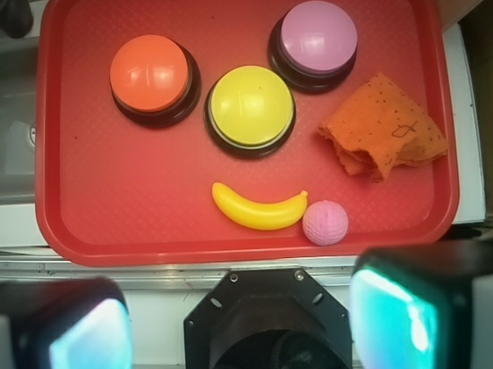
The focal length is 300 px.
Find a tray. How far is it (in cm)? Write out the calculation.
Location: (79, 230)
Edges: (37, 118), (451, 118)
Apparent size = 451 - 37 = 414 px
Real size ≈ 41.1 cm
Distance = focal length · real size / apparent size = 300 · 41.1 / 414 = 29.8 cm
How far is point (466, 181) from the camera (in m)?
0.300
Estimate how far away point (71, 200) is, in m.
0.282
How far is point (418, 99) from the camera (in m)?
0.301
